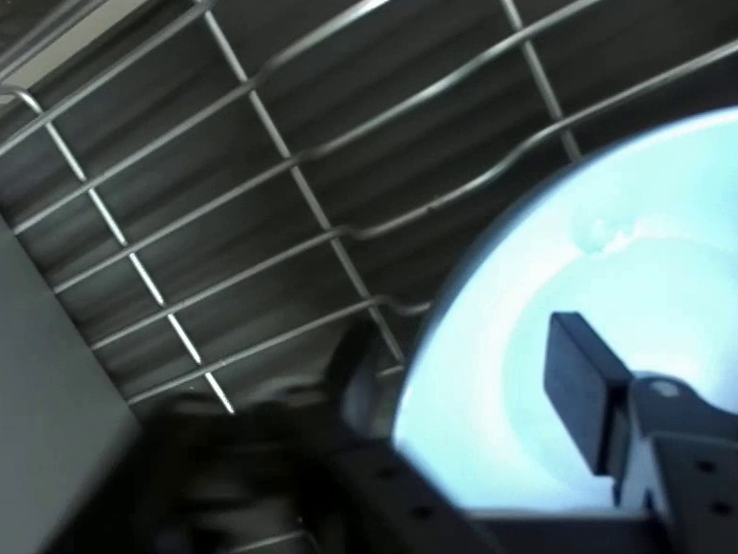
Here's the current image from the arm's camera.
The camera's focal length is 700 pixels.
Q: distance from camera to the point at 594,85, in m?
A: Estimated at 0.228 m.
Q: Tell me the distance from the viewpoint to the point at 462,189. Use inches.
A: The point at 462,189 sits about 9.0 in away.
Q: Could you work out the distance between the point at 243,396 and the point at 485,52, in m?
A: Around 0.176 m, point to point.
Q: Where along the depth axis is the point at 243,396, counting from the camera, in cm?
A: About 30.8 cm.
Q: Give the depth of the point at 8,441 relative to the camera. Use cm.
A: I'd estimate 24.7 cm.
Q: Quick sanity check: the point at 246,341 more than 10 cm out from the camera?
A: yes
